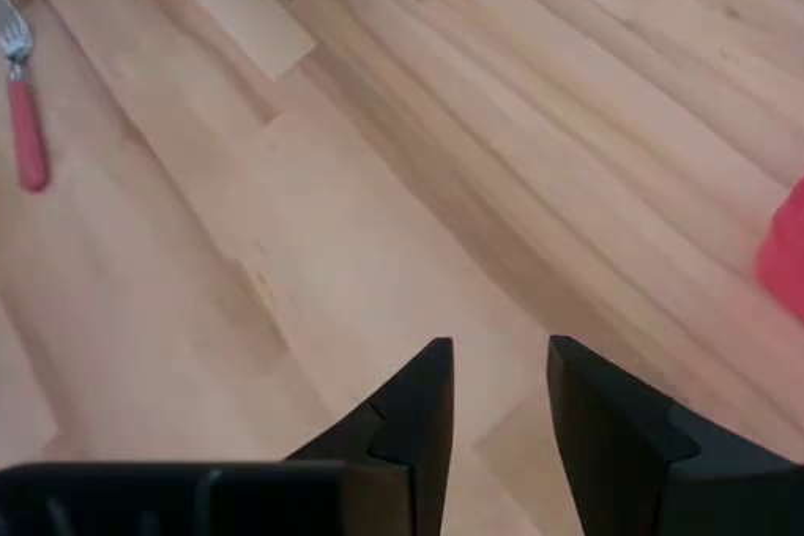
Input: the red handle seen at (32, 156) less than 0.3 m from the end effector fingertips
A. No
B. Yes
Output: A. No
